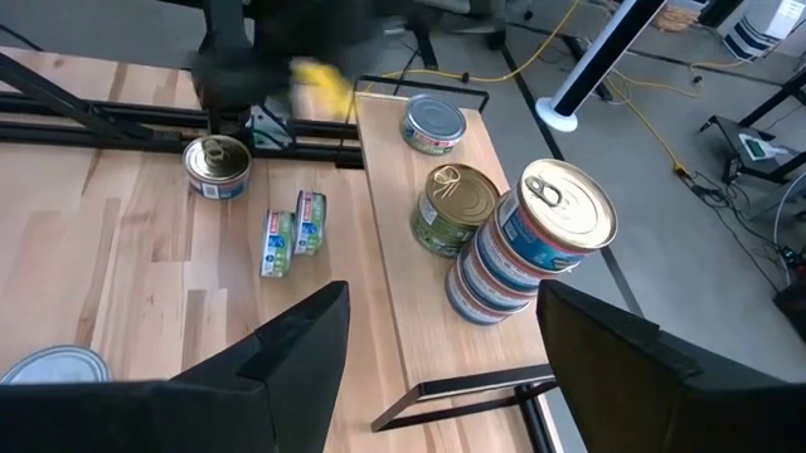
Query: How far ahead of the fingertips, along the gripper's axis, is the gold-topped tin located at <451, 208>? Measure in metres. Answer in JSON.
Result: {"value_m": 0.302}
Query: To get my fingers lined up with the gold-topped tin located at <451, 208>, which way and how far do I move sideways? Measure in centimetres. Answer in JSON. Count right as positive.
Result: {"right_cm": 3.0}
